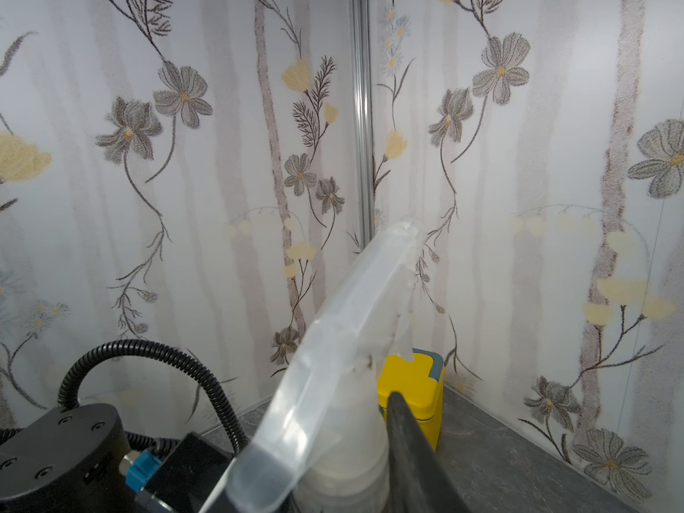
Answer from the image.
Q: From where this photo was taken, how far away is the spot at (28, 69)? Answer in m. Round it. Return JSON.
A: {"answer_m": 0.45}
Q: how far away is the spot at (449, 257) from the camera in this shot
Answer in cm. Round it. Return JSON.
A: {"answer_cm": 70}
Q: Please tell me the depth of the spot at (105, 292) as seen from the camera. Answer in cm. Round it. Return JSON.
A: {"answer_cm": 55}
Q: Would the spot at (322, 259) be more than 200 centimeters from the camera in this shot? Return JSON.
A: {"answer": false}
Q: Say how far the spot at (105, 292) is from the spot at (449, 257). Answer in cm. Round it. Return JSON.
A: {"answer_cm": 74}
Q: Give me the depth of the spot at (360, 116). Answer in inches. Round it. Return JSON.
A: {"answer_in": 32}
